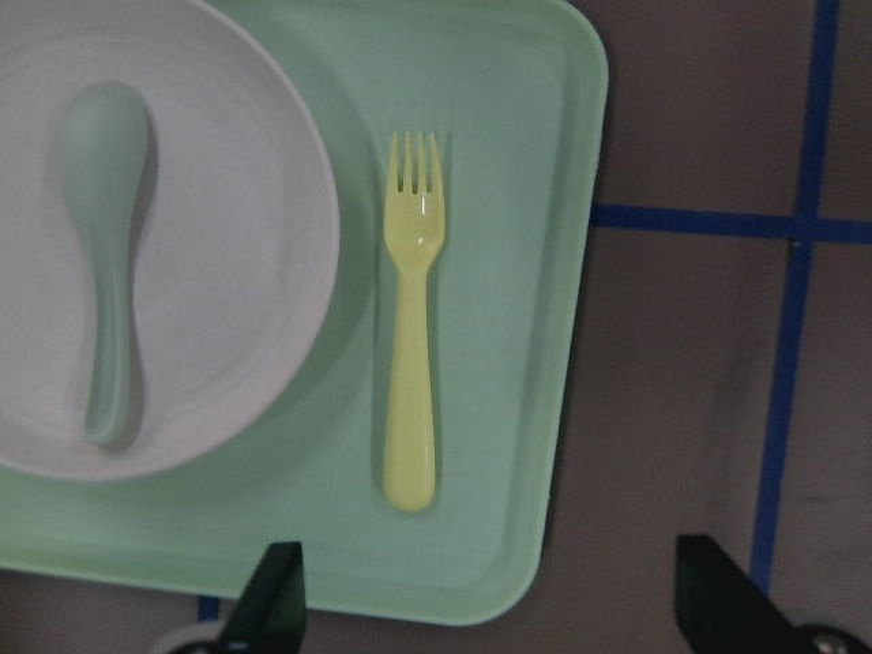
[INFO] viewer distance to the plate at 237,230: 266 mm
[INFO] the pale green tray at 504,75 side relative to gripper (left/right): Right
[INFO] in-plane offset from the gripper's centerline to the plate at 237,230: Left: 97 mm, then up: 88 mm
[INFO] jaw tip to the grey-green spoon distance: 219 mm
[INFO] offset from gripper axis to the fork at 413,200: Left: 23 mm, then up: 100 mm
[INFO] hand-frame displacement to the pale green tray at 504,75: Right: 15 mm, then up: 152 mm, then forward: 120 mm
